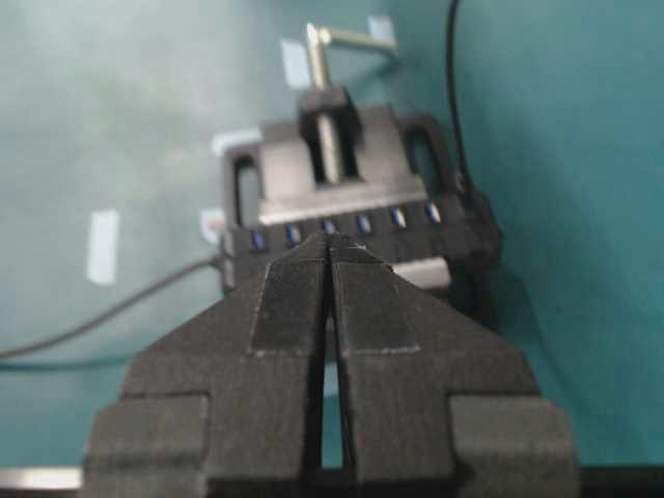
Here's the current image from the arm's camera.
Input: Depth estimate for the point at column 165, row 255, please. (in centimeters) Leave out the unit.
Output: 46.3
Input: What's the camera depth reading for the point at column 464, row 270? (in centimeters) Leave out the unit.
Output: 39.3
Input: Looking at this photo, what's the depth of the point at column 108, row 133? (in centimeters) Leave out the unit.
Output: 53.3
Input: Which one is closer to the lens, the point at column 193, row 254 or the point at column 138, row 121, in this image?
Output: point at column 193, row 254
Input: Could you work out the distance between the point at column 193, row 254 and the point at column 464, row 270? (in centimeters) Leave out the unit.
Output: 18.5
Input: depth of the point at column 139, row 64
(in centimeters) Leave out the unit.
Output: 57.6
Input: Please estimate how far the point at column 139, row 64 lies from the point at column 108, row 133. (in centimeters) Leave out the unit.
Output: 8.0
